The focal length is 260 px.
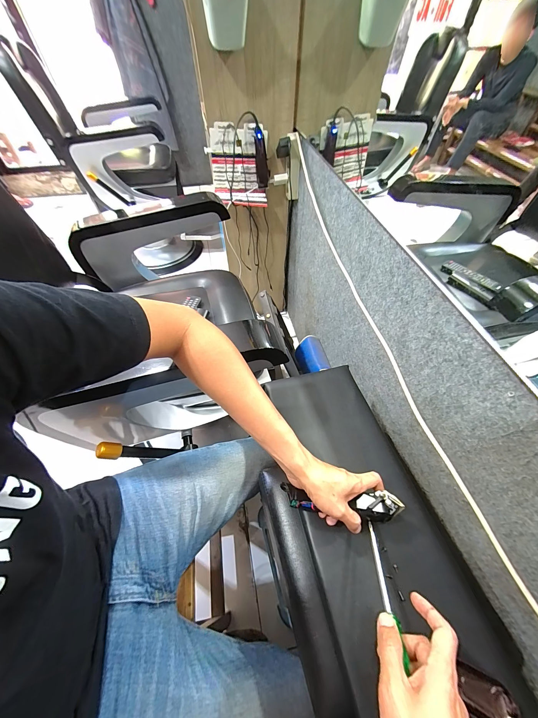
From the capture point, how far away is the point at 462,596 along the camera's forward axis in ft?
1.210

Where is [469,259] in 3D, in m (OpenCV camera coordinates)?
(0.728, -0.359, 0.940)

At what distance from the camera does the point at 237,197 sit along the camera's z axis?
96.5 cm

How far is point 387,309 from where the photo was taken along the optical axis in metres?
0.578

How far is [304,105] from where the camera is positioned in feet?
2.746

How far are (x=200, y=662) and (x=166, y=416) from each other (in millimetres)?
422

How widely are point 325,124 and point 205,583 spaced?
1610 mm

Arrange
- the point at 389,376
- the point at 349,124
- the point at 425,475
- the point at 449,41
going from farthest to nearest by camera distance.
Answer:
the point at 449,41 → the point at 349,124 → the point at 389,376 → the point at 425,475

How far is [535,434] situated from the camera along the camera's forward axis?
0.328 meters

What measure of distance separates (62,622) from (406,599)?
1.416 ft

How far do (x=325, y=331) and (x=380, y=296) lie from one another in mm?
414

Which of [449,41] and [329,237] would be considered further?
[449,41]

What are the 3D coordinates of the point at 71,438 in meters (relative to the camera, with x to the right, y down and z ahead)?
(-0.392, 0.157, 0.514)

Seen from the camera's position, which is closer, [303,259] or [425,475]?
[425,475]

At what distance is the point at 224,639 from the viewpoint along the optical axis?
0.454 m

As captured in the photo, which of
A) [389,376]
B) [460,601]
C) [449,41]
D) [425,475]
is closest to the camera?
[460,601]

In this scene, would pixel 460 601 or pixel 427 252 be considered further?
pixel 427 252

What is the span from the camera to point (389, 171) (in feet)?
5.144

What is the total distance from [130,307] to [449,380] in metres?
0.503

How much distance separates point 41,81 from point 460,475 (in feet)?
6.813

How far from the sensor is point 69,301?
247 mm

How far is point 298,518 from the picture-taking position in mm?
457

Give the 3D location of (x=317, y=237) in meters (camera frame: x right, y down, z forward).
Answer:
(0.170, -0.422, 0.905)
